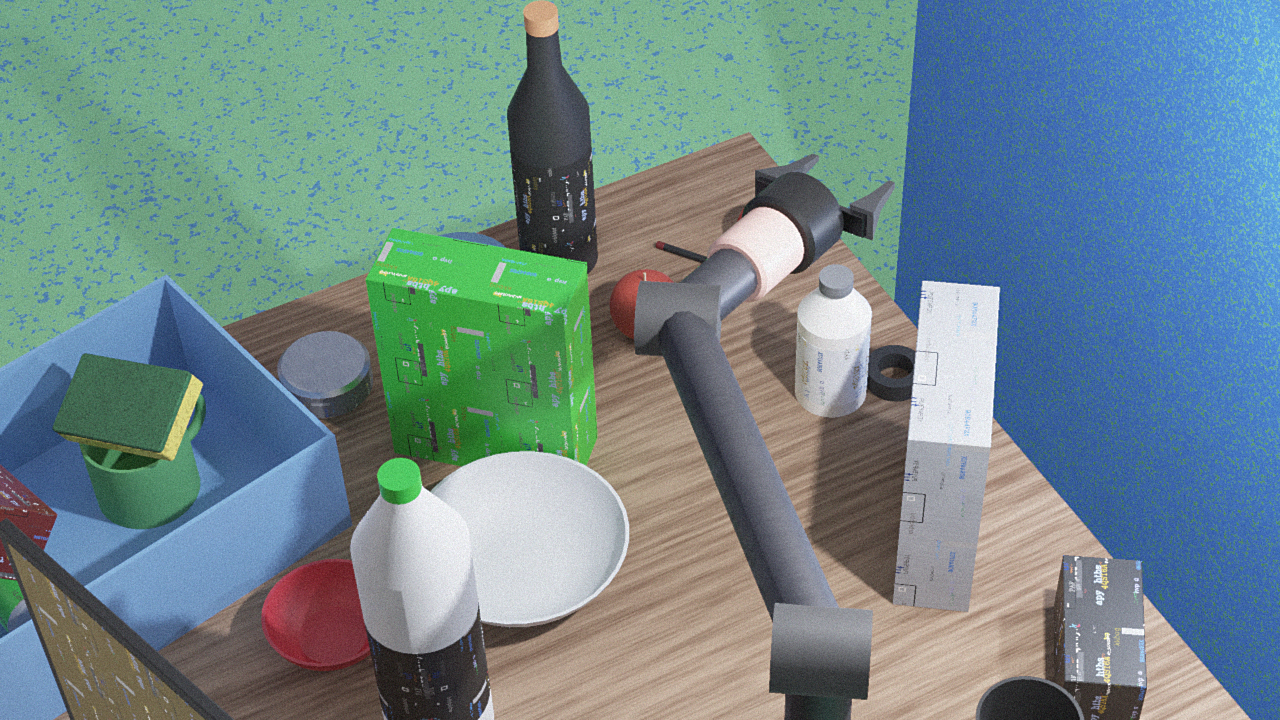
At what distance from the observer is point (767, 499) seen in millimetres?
1382

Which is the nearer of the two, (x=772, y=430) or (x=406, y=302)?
(x=406, y=302)

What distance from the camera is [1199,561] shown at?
2.177 meters

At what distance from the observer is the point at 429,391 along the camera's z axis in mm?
1913

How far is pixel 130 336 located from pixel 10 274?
1.211m

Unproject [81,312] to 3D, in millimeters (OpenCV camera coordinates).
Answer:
(-775, -66, 3064)

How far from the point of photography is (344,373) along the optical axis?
201.3 centimetres

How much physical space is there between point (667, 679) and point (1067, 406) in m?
0.687

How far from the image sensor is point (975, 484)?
5.683ft

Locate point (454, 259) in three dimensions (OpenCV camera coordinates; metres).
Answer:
(-0.155, -0.084, 1.843)

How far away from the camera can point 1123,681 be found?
5.631 feet

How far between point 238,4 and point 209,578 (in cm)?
186.9

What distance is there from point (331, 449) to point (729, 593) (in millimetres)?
358

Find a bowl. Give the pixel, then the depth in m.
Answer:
(537,534), 1.918 m

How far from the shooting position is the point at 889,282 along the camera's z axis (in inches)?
120.45

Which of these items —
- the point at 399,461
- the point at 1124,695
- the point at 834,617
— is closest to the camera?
the point at 834,617

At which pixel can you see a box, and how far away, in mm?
(1101, 636), 1746 mm

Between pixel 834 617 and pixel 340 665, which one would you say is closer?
pixel 834 617

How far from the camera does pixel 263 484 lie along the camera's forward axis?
5.973 ft
